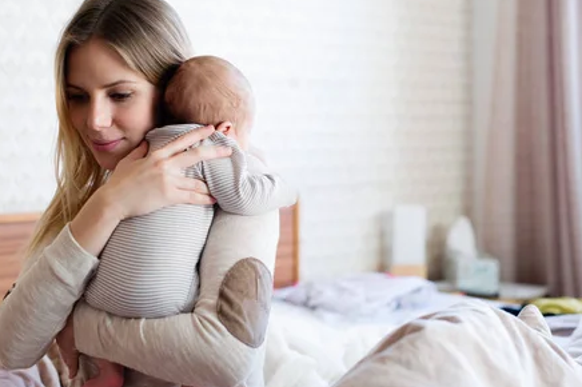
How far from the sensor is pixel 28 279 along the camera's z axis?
1.30 m

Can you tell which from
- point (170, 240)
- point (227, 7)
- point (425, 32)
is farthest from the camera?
point (425, 32)

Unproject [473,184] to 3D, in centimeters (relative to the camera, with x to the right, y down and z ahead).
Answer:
(79, -4, 416)

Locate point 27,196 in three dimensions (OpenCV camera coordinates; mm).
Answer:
(-779, 10, 2797)

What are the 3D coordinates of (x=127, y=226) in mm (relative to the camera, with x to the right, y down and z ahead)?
(-227, 45, 1317)

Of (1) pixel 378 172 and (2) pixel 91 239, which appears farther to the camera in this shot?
(1) pixel 378 172

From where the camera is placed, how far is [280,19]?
11.2 feet

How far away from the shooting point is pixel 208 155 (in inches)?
53.2

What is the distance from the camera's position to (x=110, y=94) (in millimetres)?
1423

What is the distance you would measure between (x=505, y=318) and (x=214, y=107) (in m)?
0.52

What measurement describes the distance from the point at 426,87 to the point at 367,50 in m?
0.37

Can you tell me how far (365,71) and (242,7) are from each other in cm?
65

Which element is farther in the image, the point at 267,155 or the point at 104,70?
the point at 267,155

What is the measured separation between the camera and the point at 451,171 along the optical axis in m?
4.10

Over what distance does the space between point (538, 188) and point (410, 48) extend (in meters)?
0.76

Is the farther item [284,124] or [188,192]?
[284,124]

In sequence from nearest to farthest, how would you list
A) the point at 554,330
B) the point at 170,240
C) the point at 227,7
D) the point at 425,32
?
1. the point at 170,240
2. the point at 554,330
3. the point at 227,7
4. the point at 425,32

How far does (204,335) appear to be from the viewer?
122 centimetres

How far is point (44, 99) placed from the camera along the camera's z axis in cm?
280

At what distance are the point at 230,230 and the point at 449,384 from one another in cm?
40

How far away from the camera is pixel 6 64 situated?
8.91ft

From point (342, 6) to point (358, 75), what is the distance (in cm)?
27

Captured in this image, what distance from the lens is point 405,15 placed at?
12.6 feet
